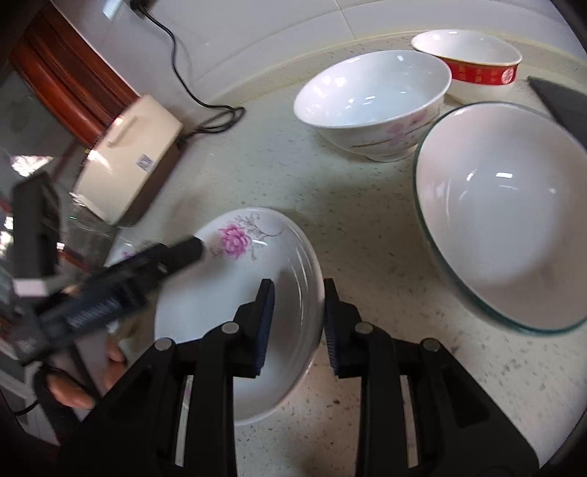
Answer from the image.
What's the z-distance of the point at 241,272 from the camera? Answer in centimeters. 17.5 centimeters
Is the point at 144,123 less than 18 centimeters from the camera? No
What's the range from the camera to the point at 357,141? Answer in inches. 5.4 inches
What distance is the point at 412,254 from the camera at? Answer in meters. 0.135 meters
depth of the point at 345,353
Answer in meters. 0.068 meters
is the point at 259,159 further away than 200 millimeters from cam Yes
